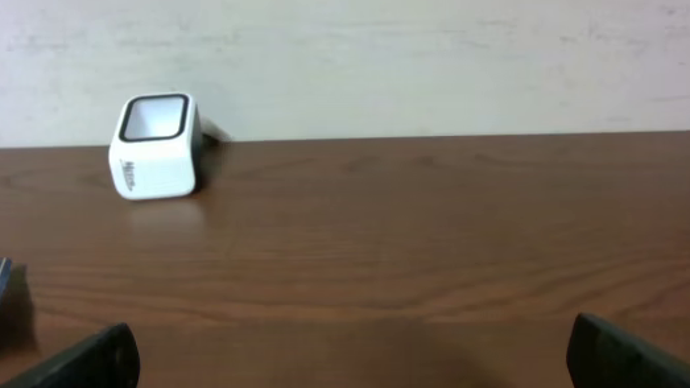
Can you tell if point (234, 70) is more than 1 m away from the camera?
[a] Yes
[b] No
[b]
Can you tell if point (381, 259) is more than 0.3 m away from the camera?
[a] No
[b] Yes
[b]
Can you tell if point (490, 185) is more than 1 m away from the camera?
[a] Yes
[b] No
[b]
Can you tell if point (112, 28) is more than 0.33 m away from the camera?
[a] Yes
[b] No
[a]
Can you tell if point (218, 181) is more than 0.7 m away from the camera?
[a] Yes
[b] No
[b]
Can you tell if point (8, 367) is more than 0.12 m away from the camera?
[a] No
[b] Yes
[b]
